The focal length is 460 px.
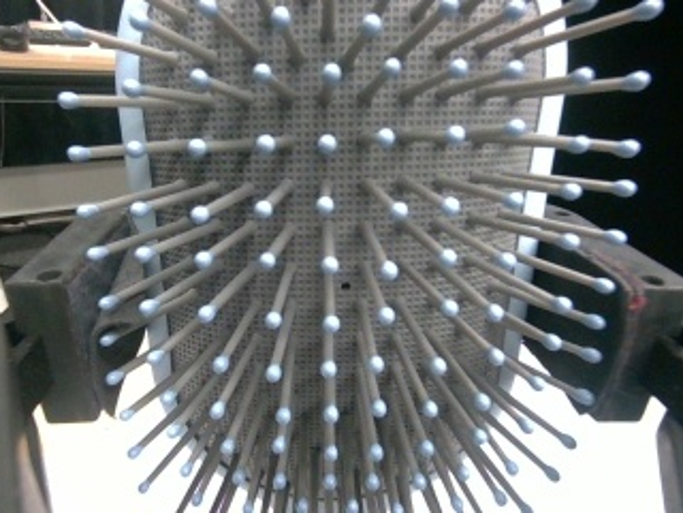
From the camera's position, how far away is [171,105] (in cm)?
8.0

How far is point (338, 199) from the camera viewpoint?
0.304 ft

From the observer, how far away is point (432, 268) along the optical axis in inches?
3.85

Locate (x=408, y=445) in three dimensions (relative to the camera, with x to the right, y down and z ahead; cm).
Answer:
(1.3, 3.8, 9.5)

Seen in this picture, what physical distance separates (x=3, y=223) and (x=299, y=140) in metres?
1.895

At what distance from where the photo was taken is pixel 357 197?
0.093m

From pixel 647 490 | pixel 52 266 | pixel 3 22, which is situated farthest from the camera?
pixel 3 22

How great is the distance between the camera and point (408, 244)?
0.320ft

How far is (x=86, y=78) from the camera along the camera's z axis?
0.809 metres

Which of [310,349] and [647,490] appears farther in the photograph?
[647,490]

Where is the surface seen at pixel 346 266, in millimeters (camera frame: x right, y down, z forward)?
(1, 2, 96)

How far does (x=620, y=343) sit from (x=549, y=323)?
17 millimetres

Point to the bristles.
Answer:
[334, 214]

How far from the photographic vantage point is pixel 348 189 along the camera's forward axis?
9.3 centimetres

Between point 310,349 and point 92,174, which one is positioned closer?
point 310,349

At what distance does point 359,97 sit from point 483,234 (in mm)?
39

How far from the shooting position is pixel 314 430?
103 millimetres
